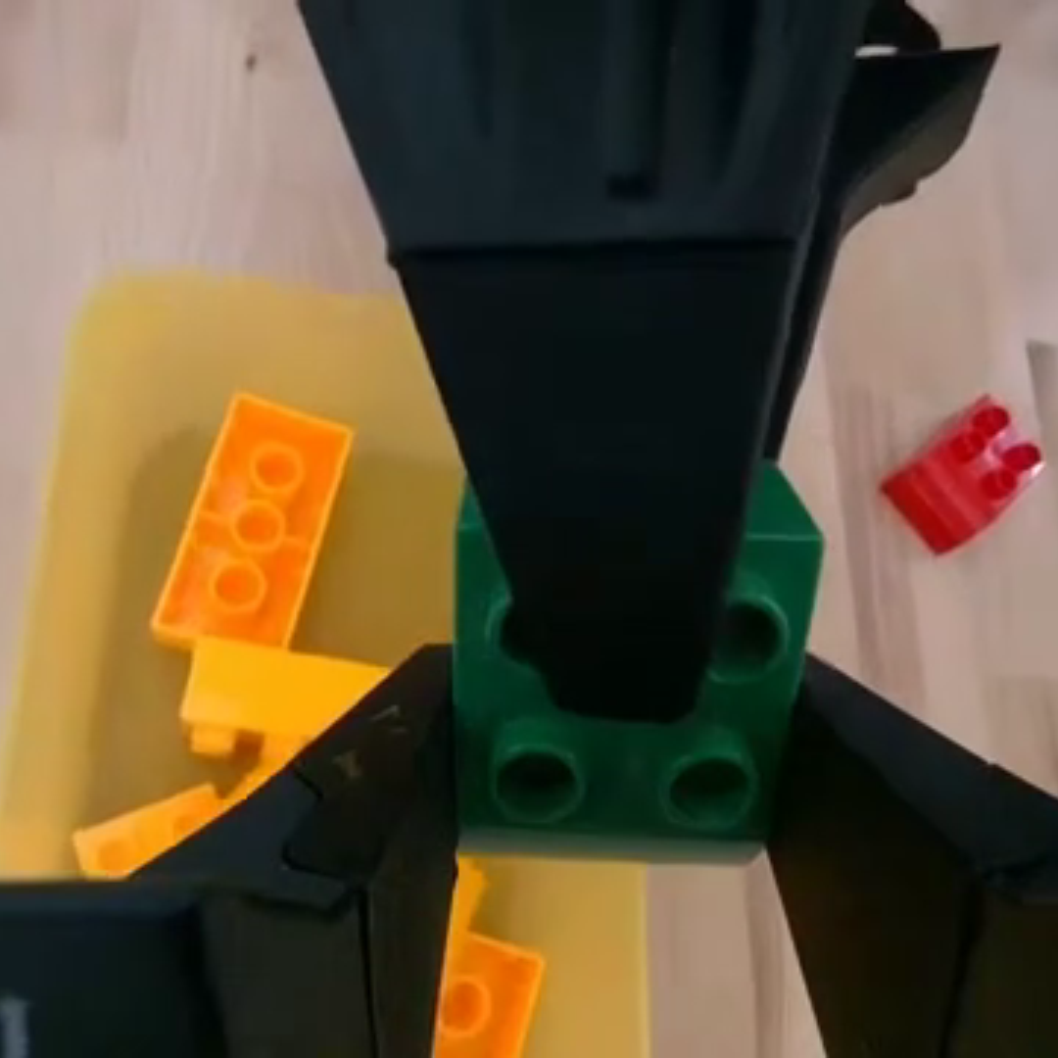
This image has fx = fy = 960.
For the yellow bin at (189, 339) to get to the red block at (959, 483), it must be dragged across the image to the right.
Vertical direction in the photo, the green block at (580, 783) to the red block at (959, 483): up.
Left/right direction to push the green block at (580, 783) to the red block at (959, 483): right.
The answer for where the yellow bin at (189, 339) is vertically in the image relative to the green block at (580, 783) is up.
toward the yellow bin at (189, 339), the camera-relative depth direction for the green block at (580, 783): farther
